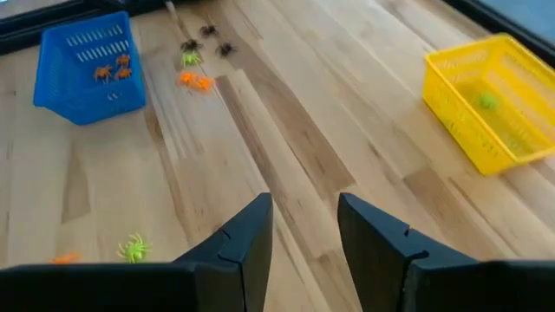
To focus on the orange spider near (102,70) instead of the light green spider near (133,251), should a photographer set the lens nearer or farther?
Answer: Farther.
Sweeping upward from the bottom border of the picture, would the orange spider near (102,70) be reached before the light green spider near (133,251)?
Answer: No.
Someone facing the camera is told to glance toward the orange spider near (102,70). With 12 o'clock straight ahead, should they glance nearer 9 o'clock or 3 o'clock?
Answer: 3 o'clock.
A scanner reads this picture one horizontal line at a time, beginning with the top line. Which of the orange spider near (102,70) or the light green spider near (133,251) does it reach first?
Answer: The orange spider.
